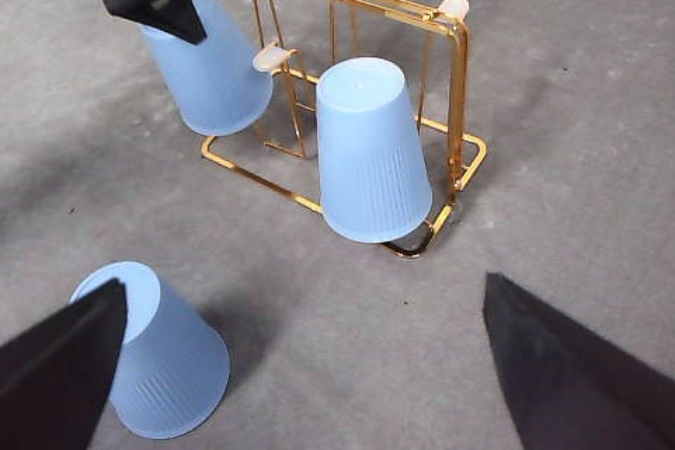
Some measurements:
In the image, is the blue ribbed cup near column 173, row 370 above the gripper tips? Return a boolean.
false

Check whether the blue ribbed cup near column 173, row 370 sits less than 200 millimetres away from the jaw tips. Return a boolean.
false

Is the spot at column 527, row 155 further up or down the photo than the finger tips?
up

